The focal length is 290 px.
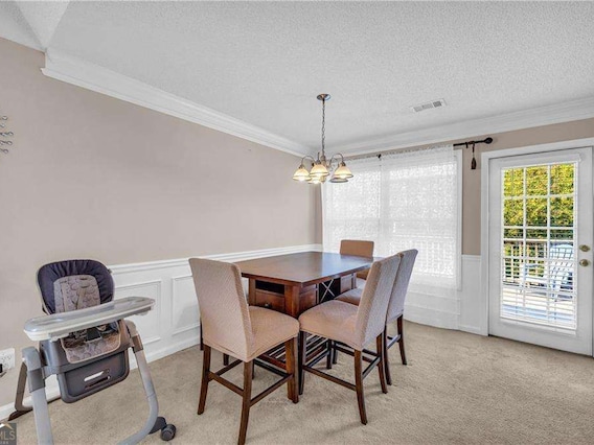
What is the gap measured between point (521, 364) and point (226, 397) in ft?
8.50

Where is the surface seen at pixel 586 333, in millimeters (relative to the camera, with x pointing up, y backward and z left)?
(-1067, -2897, -2760)

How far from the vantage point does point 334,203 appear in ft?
14.6

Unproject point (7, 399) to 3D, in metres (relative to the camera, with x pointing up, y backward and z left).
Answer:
(-1.14, -1.78, 1.87)

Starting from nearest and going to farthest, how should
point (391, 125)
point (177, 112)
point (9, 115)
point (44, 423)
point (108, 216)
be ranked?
point (44, 423) < point (9, 115) < point (108, 216) < point (177, 112) < point (391, 125)

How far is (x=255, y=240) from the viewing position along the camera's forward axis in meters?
3.64

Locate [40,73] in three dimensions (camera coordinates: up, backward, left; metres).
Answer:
(1.02, -1.90, 1.76)

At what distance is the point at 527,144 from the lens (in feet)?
10.3

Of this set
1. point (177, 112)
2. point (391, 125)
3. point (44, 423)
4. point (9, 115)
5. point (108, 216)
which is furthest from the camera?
point (391, 125)

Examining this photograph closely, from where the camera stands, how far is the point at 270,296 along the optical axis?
7.38 ft

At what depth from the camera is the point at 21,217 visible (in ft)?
5.94

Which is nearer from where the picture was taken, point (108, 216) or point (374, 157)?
point (108, 216)

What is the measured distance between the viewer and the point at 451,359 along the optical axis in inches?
107

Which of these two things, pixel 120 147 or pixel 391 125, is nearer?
pixel 120 147

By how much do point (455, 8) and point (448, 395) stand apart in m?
2.49

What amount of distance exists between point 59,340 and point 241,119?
8.57 feet

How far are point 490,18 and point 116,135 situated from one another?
2.69m

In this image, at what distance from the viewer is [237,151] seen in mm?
3399

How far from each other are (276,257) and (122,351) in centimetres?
163

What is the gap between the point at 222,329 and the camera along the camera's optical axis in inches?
68.9

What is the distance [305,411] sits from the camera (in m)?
1.92

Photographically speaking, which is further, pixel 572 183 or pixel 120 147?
pixel 572 183

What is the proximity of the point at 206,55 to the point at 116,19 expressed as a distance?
555 mm
